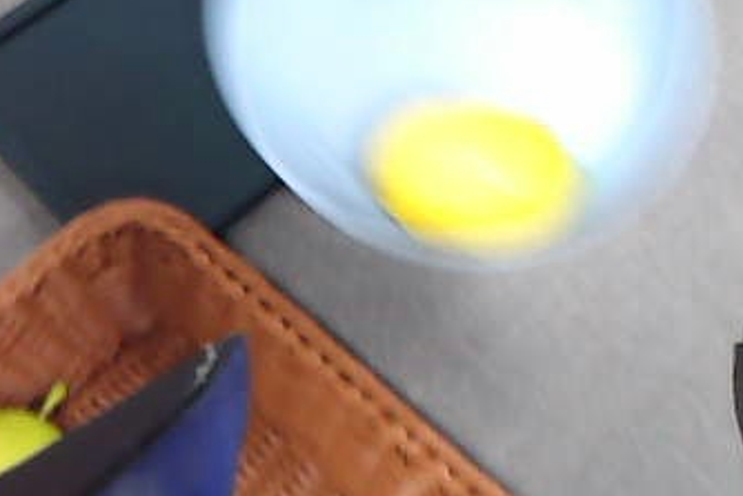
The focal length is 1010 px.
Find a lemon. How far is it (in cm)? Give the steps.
Location: (470, 176)
Endpoints: (367, 151), (578, 203)
Apparent span = √((578 - 367)² + (203 - 151)²) = 217 px
Real span ≈ 7.3 cm
Depth = focal length × real span / apparent span = 1010 × 7.3 / 217 = 34.0 cm
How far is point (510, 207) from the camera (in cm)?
32.5
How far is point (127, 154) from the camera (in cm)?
49.4
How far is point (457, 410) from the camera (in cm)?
45.4
